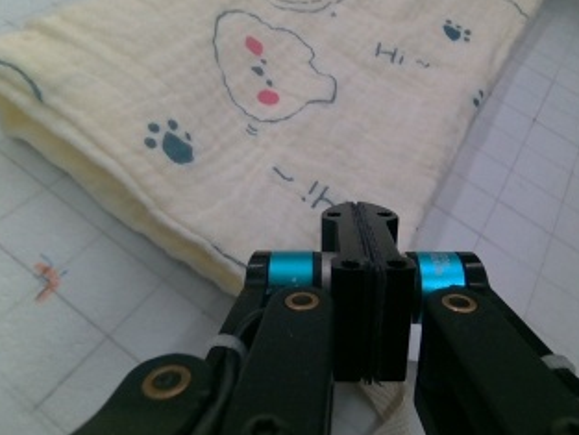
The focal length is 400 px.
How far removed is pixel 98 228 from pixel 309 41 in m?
0.12

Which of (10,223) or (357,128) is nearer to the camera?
(10,223)

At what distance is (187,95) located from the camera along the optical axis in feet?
0.46

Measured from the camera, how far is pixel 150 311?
11.1 centimetres

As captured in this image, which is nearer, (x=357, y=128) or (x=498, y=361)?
(x=498, y=361)

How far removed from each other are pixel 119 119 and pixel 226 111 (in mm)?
35

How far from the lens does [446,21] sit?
0.645ft

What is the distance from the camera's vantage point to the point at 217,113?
14.2 centimetres

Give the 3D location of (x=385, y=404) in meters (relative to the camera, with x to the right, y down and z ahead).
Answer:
(0.025, 0.049, 0.102)

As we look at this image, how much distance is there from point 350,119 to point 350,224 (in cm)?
7.7

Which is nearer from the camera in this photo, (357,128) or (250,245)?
(250,245)

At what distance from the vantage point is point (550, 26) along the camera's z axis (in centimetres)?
22.9

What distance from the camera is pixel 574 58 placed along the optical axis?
8.44 inches

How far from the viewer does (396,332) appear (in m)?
0.08

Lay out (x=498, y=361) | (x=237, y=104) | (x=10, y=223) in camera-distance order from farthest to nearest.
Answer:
(x=237, y=104) → (x=10, y=223) → (x=498, y=361)

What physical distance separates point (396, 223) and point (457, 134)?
89 mm

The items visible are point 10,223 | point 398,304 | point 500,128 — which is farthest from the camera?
point 500,128

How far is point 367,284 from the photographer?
78 millimetres

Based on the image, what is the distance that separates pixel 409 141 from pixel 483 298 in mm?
103

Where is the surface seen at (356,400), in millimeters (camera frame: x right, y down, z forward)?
(17, 48, 103)

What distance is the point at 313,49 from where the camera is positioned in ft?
0.56

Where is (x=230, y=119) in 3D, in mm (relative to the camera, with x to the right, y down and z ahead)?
(-21, -34, 143)

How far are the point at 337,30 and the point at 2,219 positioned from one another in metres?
0.15
